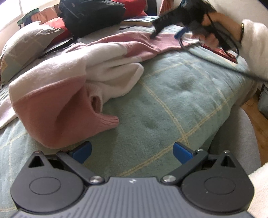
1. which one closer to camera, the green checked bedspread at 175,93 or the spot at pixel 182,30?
the green checked bedspread at 175,93
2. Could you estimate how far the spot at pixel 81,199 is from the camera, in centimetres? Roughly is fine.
about 4 centimetres
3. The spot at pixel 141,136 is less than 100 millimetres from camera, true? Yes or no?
no
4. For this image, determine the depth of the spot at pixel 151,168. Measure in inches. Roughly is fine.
about 6 inches
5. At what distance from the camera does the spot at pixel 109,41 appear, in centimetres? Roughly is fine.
about 33 centimetres
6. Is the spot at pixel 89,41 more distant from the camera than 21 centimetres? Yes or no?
yes
